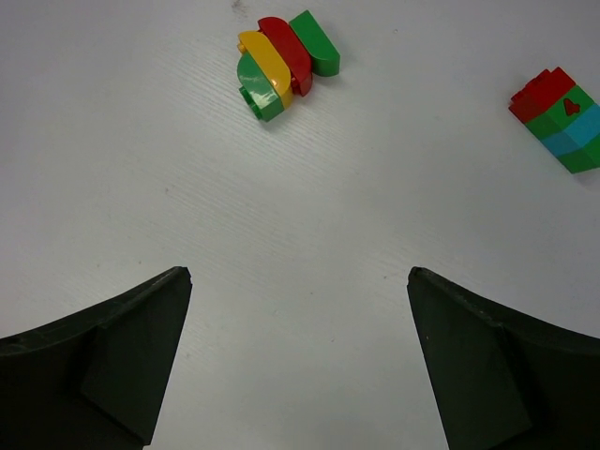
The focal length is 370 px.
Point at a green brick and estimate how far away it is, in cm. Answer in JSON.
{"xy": [555, 119], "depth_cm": 27.4}
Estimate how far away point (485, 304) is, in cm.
10.0
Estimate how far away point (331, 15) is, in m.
0.32
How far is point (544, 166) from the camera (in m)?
0.30
